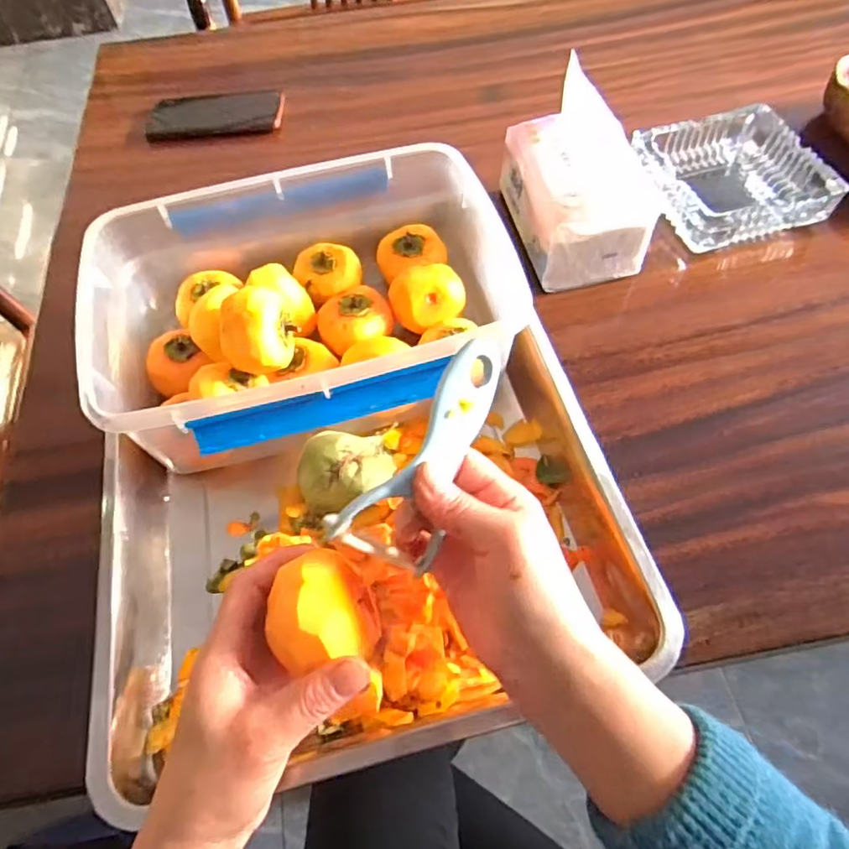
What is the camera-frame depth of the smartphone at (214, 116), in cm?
71.3
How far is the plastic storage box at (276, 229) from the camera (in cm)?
47.0
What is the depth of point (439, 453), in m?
0.274
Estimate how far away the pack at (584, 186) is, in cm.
53.2
